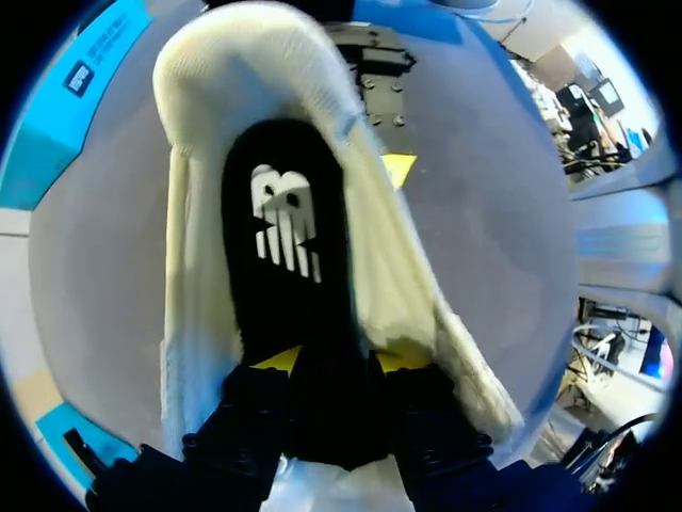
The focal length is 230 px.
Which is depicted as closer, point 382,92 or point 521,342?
point 382,92

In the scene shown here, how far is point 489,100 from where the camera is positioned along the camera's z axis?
0.516 feet

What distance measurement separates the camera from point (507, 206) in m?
0.16

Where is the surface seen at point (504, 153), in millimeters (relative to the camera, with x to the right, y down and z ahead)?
(162, -106, 158)

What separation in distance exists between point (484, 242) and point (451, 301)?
0.06m

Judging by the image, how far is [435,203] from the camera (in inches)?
5.90

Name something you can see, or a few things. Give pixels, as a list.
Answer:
- flat black insole (282, 268)

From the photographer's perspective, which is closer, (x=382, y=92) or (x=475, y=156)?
(x=382, y=92)

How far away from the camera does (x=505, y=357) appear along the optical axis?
15.9cm

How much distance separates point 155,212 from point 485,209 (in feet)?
0.87

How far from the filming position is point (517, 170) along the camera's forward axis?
0.523 feet

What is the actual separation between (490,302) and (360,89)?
0.590 ft

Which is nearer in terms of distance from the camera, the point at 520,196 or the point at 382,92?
the point at 382,92

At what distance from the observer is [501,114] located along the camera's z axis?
159 mm

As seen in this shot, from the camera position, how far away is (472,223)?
0.15 m

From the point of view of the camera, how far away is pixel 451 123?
15.2 cm

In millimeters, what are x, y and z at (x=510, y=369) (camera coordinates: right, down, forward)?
(176, 111, 161)

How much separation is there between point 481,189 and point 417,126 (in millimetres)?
74
